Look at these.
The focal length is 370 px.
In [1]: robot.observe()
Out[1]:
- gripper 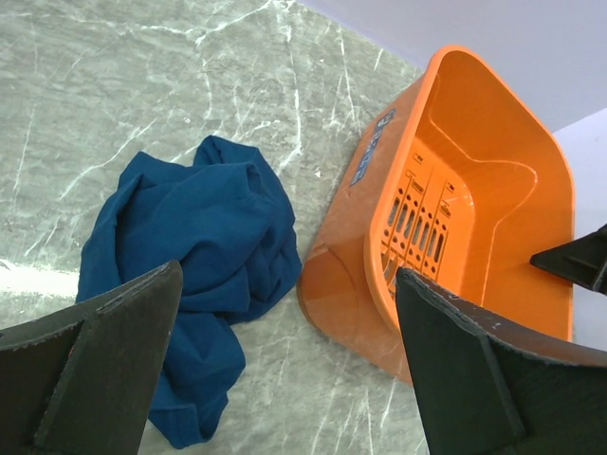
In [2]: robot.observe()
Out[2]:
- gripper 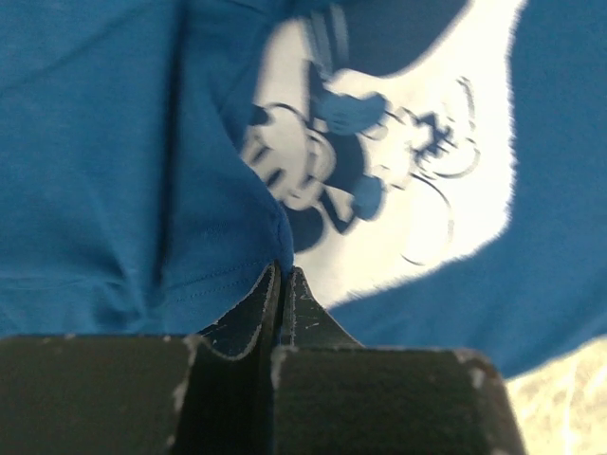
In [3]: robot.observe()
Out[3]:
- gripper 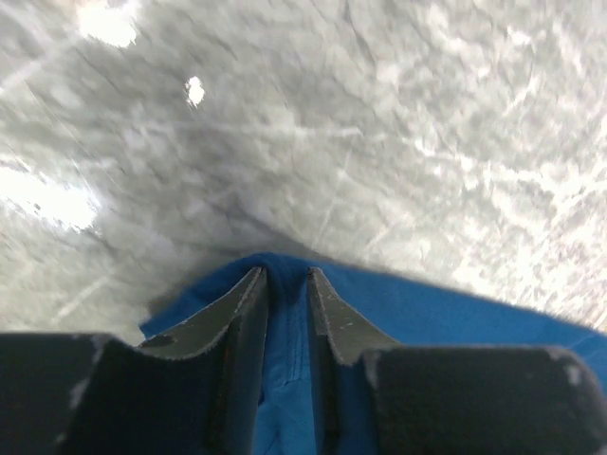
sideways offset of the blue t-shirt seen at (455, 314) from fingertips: Right by 4.2 inches
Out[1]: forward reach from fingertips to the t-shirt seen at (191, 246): 3.1 inches
